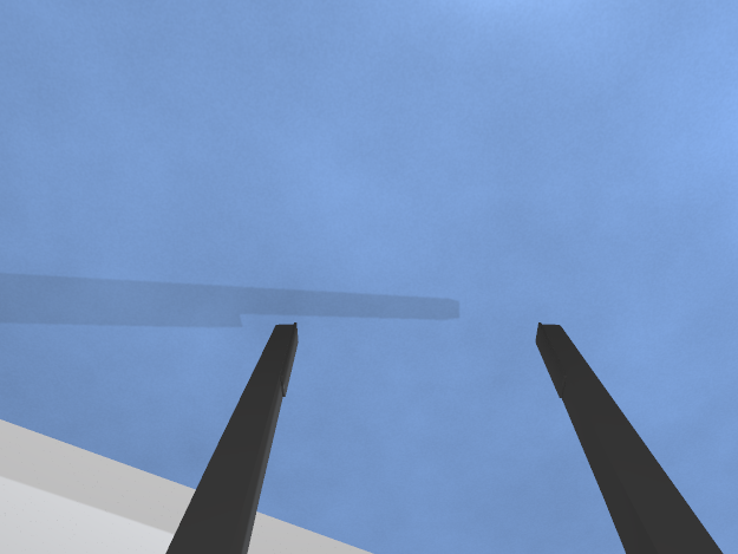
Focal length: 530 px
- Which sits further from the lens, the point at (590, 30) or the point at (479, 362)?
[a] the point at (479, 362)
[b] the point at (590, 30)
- [a]
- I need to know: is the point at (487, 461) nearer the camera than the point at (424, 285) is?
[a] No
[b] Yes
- [a]
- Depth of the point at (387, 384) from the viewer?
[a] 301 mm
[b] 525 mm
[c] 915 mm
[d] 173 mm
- [d]
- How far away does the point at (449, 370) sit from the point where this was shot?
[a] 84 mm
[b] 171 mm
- [b]
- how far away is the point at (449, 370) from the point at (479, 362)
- 10 mm.
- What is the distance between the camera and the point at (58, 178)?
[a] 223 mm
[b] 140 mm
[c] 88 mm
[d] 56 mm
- [b]
